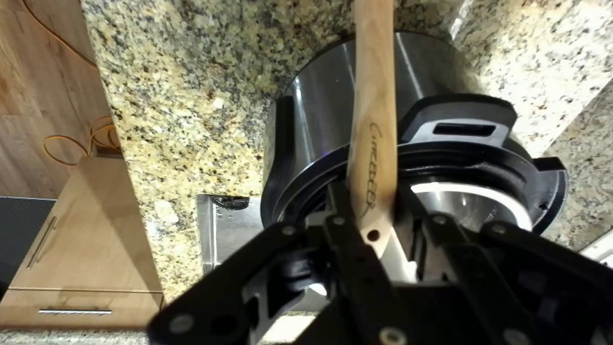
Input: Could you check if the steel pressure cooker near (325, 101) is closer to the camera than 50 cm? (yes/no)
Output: Yes.
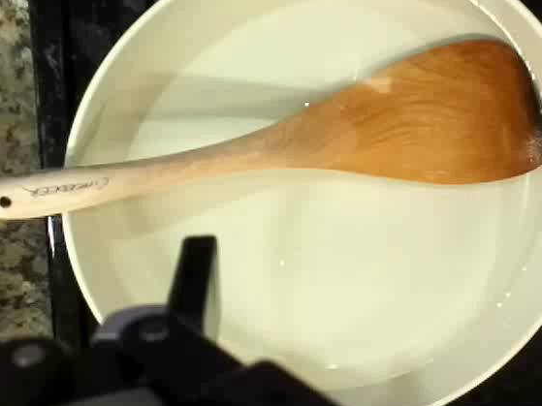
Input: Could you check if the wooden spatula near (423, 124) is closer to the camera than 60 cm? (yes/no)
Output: Yes.
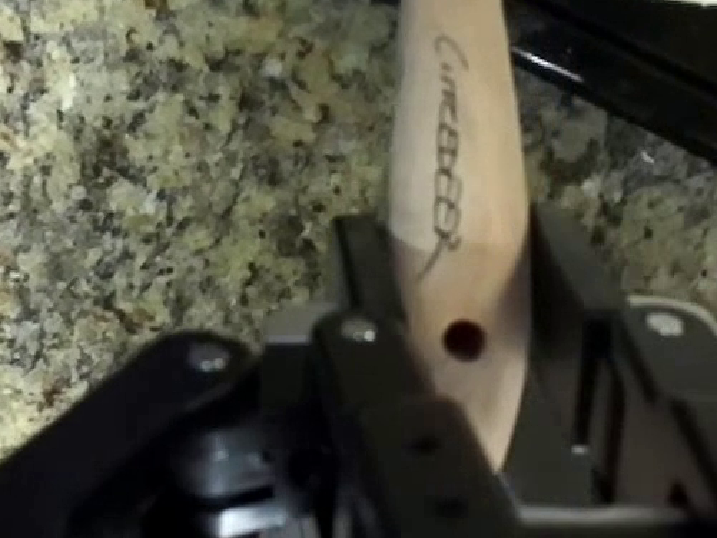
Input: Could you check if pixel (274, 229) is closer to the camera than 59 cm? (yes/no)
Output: Yes.
